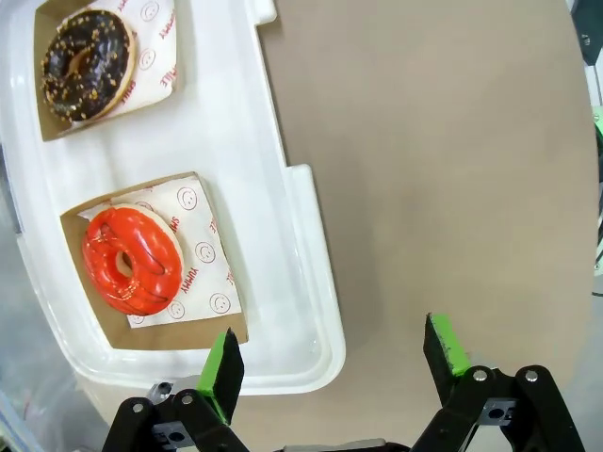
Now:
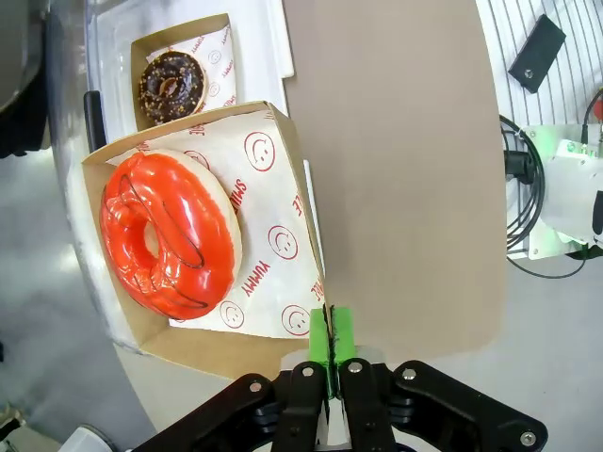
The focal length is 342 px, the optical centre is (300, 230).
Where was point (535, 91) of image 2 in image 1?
[592, 63]
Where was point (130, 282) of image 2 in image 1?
moved
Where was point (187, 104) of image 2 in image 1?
[103, 85]
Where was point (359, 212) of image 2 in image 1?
[396, 247]
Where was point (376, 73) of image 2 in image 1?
[414, 17]
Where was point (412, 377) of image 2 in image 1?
on the gripper
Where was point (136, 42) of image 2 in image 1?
[41, 8]
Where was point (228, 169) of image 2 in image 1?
moved
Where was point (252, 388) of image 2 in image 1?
on the gripper
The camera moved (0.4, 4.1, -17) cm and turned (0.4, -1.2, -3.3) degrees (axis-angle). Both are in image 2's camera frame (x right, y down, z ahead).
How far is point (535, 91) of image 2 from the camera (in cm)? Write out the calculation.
Same point in image 1: (592, 63)
Lens distortion: too large to triangulate
Estimated depth ≈ 44.1 cm
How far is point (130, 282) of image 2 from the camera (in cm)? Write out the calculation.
Same point in image 1: it moved, so can't triangulate
Estimated depth ≈ 16.7 cm
